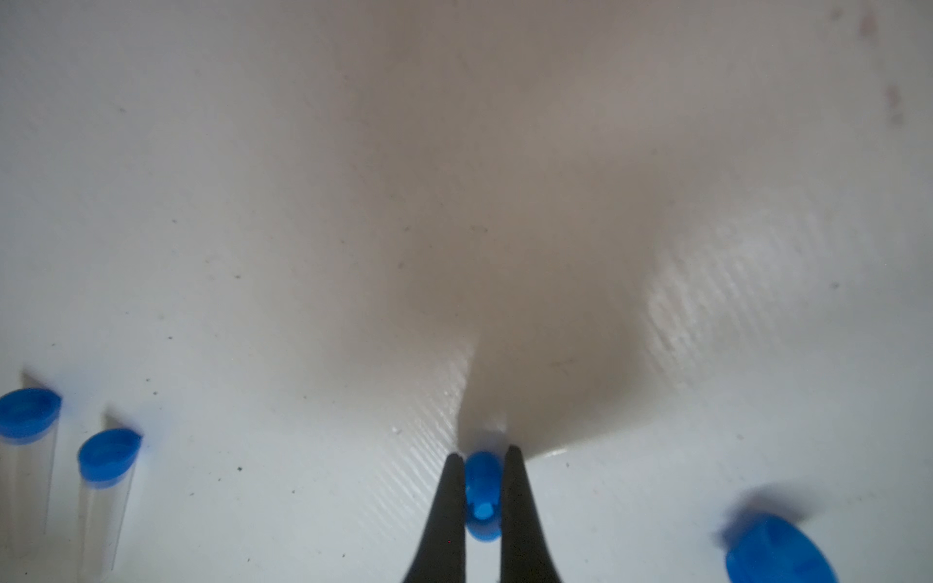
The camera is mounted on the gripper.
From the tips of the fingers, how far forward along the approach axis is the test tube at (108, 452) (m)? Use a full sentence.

Depth-wise, along the approach, the test tube at (108, 452) lies in front of the fingers by 0.023 m.

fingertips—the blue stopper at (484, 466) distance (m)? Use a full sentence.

The blue stopper at (484, 466) lies roughly 0.005 m from the fingertips.

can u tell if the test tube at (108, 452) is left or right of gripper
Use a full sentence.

The test tube at (108, 452) lies to the gripper's left.

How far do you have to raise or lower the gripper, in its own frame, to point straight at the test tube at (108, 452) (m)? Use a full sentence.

The up/down offset of the test tube at (108, 452) from the tool axis, in the tool frame, is 0.023 m down.

